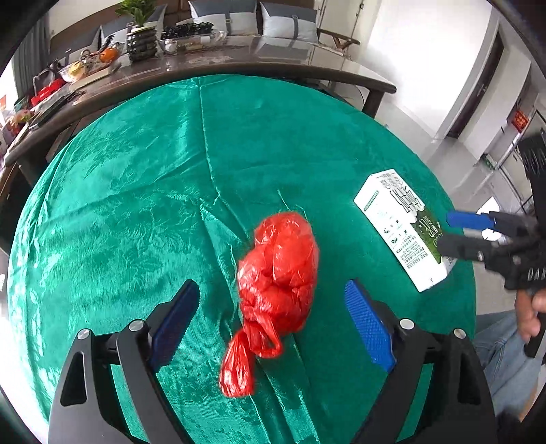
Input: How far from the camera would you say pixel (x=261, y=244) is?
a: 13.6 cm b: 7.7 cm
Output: a
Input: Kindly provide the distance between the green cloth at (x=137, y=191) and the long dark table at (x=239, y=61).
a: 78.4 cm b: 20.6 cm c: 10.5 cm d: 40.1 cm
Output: d
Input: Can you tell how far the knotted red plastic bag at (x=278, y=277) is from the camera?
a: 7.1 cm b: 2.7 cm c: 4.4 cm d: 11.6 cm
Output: d
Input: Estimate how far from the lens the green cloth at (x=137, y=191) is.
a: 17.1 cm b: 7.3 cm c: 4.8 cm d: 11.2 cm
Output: a
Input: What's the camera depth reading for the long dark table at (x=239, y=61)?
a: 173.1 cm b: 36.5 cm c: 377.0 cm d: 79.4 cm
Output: b
